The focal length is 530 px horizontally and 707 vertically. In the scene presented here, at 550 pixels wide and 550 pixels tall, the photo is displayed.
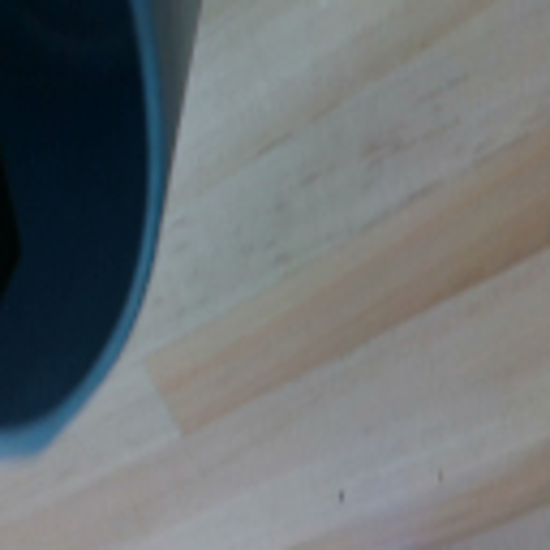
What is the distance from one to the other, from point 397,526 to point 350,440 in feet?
0.153

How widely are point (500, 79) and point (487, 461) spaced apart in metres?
0.123

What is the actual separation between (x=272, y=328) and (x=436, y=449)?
0.267 ft

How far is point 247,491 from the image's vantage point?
231 millimetres

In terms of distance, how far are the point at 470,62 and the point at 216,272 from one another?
0.095 meters

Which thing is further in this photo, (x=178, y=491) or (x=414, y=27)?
(x=178, y=491)

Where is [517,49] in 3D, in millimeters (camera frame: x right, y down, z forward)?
(70, -48, 154)

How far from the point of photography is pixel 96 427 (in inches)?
8.52

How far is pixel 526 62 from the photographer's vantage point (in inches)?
6.11

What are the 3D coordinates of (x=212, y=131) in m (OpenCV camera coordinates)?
(-0.020, -0.033, 0.165)

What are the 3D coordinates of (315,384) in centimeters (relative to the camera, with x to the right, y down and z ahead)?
(1.6, 3.2, 20.7)

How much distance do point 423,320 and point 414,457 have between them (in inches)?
2.10

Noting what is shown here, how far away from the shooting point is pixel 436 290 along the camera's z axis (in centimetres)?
18.8

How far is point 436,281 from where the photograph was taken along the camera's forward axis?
187 millimetres

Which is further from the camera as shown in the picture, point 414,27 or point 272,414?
point 272,414

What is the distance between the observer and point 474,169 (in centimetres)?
16.9

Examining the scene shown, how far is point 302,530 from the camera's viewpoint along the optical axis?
0.790 feet

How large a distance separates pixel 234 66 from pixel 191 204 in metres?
0.037

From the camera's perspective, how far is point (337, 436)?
21.8cm

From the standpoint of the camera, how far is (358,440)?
0.219 meters
